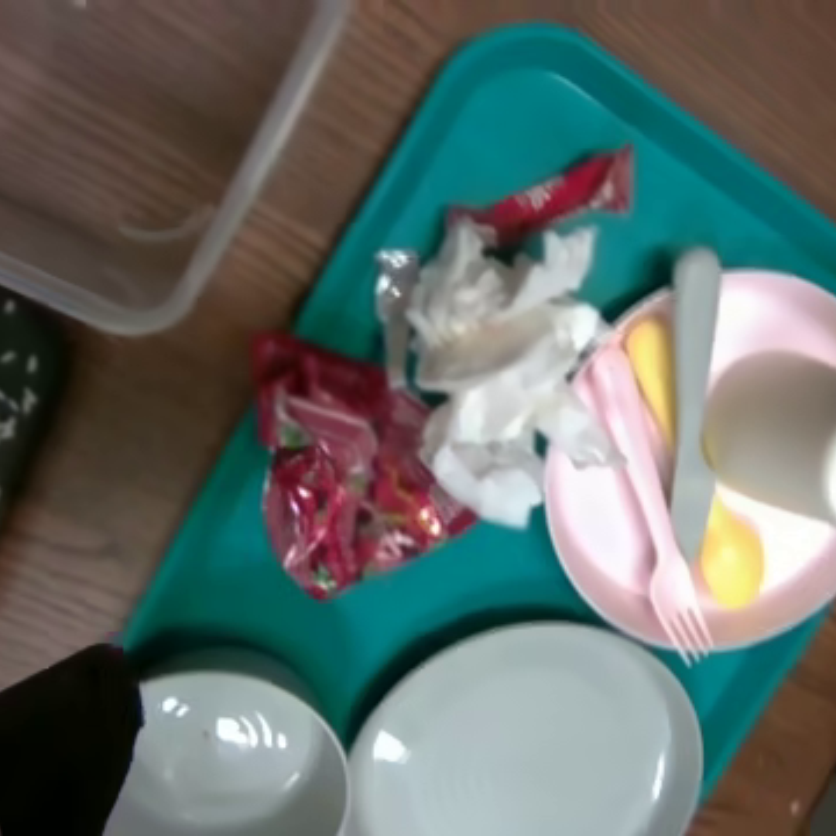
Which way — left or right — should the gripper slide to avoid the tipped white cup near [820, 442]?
Left
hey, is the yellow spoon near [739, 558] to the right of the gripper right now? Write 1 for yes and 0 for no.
1
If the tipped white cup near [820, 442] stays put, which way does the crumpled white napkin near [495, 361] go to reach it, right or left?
Right
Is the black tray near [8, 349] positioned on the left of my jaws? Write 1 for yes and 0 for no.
1
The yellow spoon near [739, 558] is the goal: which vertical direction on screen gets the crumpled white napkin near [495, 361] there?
Down
